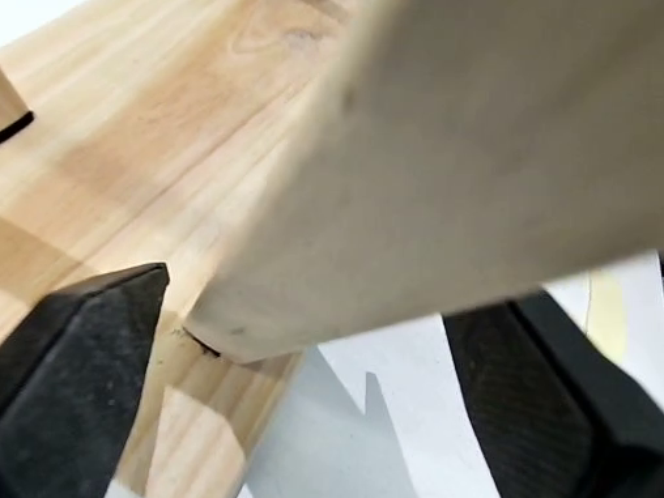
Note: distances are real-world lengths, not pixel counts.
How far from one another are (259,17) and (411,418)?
197 millimetres

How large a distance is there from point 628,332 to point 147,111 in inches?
9.31

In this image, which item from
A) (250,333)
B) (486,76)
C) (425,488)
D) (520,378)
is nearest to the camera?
(486,76)

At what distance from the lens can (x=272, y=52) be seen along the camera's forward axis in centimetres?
19.0

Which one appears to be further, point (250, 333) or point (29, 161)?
point (29, 161)

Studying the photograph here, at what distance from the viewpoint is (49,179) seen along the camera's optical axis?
0.410 feet

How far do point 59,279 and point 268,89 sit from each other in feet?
0.372

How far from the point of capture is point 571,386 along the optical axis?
2.06 inches

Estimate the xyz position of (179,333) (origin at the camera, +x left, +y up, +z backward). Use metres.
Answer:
(0.043, -0.024, -0.111)

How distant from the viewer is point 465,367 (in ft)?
0.253

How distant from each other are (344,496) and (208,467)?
46 millimetres

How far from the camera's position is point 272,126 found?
16.7 centimetres

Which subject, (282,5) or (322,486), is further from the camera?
(282,5)

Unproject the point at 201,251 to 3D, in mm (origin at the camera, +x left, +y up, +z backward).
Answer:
(42, -1, -127)

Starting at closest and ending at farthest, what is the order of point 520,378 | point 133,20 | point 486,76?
point 486,76 < point 520,378 < point 133,20

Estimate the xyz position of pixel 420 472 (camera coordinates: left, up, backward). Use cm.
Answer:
(-3.0, -7.5, -13.0)

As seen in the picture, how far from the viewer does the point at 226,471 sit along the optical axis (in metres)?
0.101

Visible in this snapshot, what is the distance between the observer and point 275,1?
0.214 metres

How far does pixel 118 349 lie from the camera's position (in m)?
0.072

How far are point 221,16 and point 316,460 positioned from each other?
20.0cm

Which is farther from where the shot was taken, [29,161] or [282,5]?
[282,5]

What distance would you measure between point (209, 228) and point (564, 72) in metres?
0.120

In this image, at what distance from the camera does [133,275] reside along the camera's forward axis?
3.12 inches
